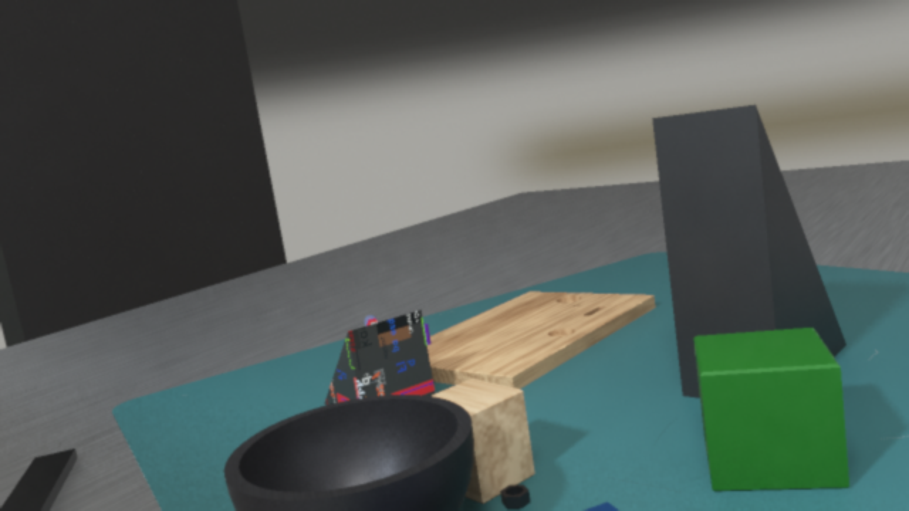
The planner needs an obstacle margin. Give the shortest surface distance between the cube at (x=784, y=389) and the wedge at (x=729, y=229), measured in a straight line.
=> 1.1 inches
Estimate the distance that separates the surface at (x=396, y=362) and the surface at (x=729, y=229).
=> 7.0 inches
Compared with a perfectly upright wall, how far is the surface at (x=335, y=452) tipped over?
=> 20 deg
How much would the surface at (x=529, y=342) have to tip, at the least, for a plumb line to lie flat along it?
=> 90 deg
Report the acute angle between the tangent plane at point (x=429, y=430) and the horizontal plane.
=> 79 deg
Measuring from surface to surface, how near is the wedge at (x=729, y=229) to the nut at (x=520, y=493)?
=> 4.5 inches
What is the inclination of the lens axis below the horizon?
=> 9 deg
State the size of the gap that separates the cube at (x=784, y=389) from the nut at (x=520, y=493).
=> 2.6 inches
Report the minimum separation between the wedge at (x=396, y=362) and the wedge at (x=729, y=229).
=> 5.1 inches
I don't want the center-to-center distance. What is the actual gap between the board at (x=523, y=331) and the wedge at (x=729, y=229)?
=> 3.3 inches
